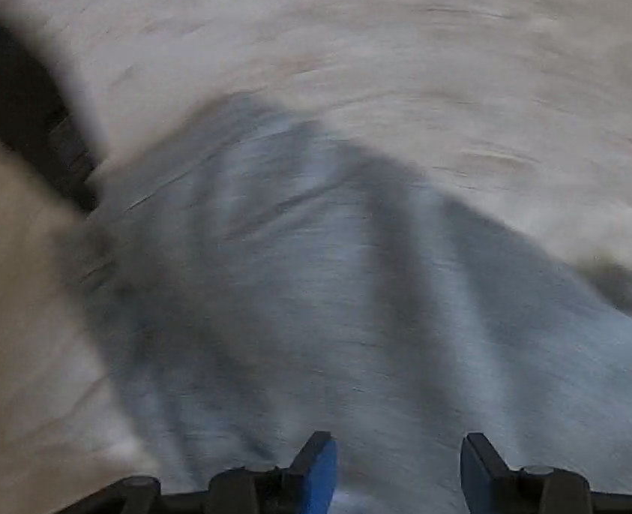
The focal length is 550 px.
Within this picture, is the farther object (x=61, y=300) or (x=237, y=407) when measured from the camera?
(x=61, y=300)

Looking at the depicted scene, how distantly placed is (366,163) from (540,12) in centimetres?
35.3

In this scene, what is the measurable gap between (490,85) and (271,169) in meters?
0.19

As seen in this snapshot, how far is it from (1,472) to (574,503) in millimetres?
239

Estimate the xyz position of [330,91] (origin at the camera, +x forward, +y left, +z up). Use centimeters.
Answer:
(39.3, -0.9, 12.0)

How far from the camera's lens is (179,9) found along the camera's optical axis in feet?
1.70

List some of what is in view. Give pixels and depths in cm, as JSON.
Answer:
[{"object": "pants", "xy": [384, 328], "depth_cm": 23.9}]

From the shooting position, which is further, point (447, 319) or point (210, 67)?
point (210, 67)

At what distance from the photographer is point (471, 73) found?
0.41 metres

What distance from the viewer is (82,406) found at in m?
0.23

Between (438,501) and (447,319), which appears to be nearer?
(438,501)

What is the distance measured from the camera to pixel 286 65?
42.4 centimetres

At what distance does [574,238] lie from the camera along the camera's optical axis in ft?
0.93

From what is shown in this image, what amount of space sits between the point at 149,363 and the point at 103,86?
274 millimetres

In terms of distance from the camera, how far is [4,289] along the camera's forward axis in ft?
0.93

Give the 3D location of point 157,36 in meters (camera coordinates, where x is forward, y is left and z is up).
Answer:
(0.477, 0.152, 0.204)

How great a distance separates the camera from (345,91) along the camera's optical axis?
0.39 meters

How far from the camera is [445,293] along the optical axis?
24.5 cm
